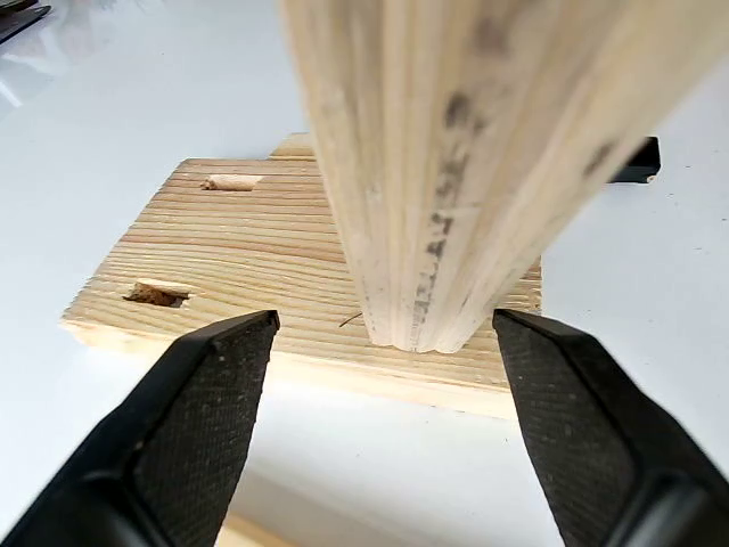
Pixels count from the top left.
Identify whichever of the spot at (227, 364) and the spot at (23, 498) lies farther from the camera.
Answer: spot at (23, 498)
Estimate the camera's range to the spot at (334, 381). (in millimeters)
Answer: 158
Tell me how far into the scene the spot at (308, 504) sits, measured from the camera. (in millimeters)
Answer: 140
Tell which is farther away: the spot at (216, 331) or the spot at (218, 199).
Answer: spot at (218, 199)
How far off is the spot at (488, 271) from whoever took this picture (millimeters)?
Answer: 83
